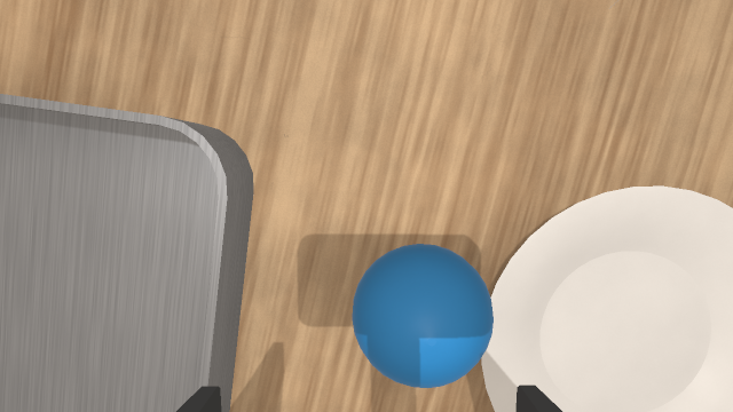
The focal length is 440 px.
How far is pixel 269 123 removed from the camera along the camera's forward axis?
25.9 centimetres

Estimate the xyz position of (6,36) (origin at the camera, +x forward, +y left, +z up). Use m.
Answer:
(0.253, 0.206, 0.097)

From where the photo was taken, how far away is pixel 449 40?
0.835ft

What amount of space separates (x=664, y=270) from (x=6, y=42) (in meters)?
0.41

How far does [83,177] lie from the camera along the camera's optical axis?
0.26 metres

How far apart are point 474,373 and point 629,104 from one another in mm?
186

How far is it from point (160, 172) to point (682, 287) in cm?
31.8

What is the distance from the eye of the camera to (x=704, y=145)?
262 mm

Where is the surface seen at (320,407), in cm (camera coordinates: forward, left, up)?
(27.8, 2.9, -12.7)

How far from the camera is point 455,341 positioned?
0.653 ft

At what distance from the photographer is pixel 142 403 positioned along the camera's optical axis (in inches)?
10.80

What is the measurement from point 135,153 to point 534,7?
24.5 centimetres

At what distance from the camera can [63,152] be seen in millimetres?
258

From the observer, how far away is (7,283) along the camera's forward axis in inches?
10.47
